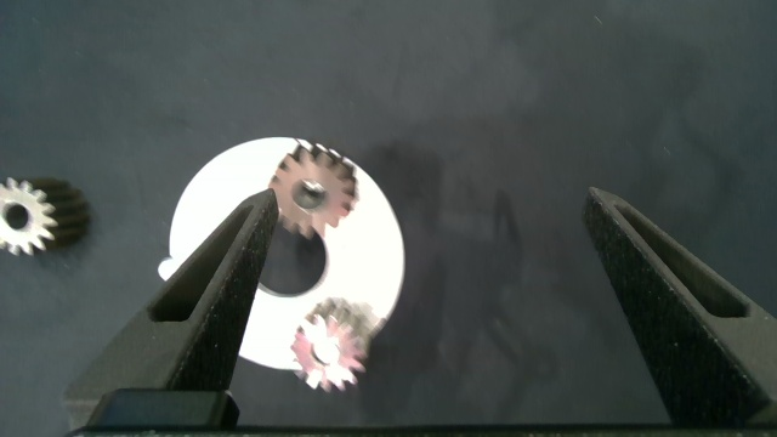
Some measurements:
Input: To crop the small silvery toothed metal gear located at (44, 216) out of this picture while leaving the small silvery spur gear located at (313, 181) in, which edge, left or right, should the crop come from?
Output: left
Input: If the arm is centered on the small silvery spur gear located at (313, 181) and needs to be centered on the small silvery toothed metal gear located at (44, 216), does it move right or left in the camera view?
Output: left
